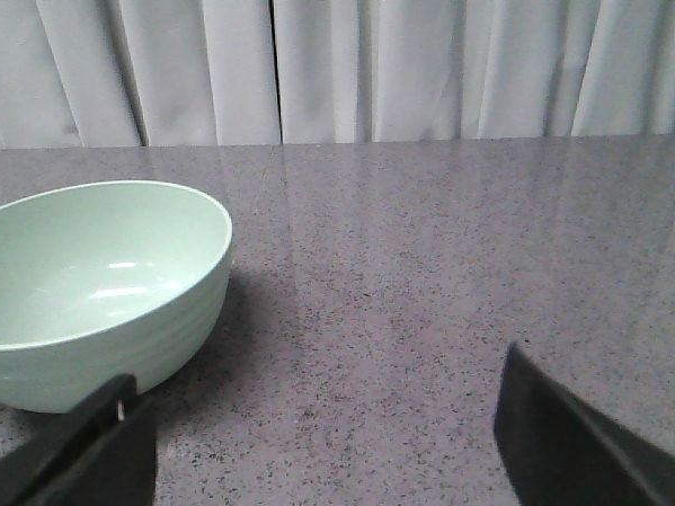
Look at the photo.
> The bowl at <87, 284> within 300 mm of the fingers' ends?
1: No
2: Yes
1
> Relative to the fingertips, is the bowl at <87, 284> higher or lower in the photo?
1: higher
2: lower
1
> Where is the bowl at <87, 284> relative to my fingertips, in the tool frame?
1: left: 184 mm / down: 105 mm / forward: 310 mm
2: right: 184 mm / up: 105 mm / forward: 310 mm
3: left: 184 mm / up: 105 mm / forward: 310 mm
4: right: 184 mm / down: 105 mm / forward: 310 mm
1
